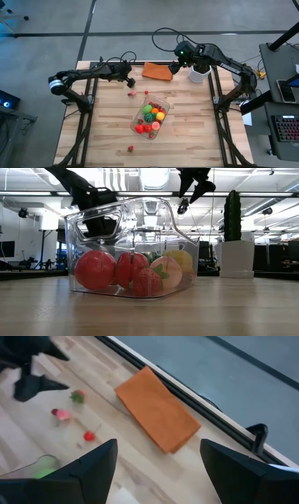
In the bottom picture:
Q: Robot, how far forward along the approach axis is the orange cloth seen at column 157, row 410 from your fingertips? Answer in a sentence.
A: To be level with the orange cloth seen at column 157, row 410, the gripper must still advance 30.1 centimeters.
